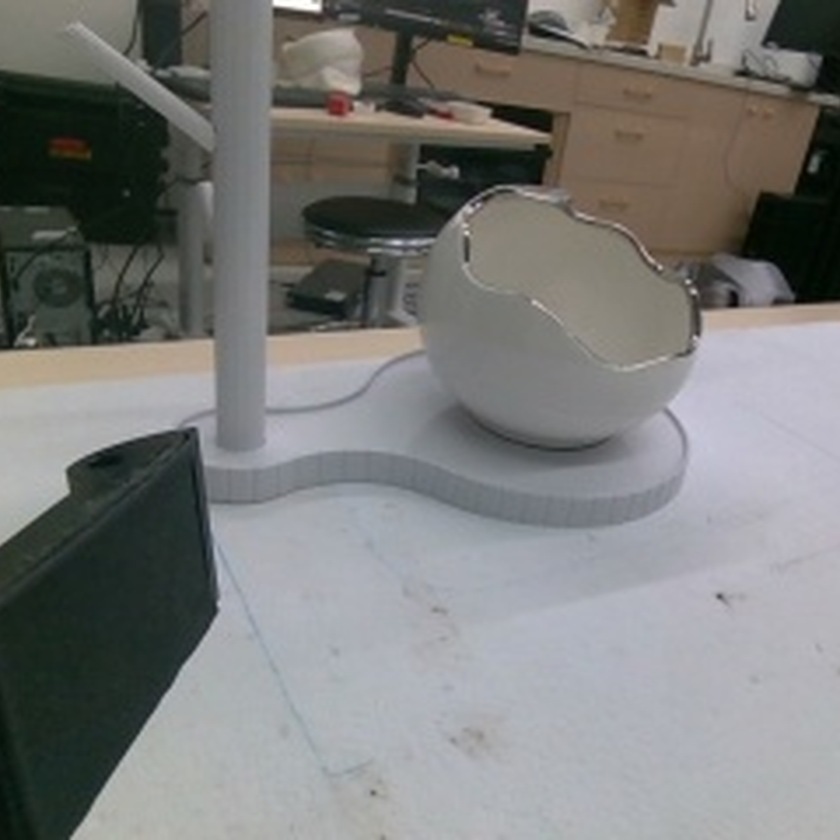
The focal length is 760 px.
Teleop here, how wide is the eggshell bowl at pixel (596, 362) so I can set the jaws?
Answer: approx. 0.124 metres
